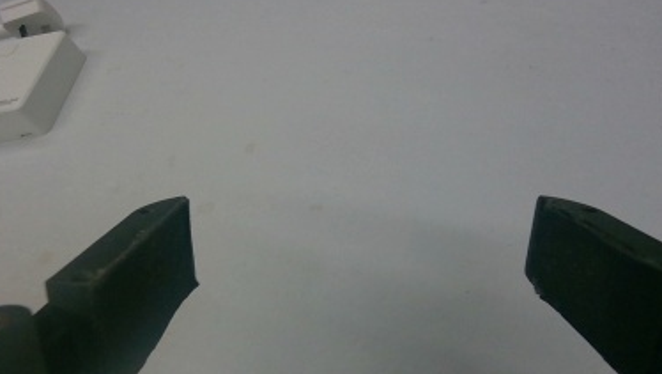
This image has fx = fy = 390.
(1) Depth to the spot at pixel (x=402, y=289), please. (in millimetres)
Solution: 158 millimetres.
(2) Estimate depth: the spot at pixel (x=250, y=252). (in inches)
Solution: 7.1 inches.
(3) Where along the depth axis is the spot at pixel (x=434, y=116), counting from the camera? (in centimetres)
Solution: 21.3 centimetres.
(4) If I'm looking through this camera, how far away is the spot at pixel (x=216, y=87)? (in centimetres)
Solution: 25.8 centimetres.
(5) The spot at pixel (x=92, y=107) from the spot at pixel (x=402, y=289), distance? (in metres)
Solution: 0.250 metres.
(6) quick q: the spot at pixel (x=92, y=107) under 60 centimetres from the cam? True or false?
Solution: True.
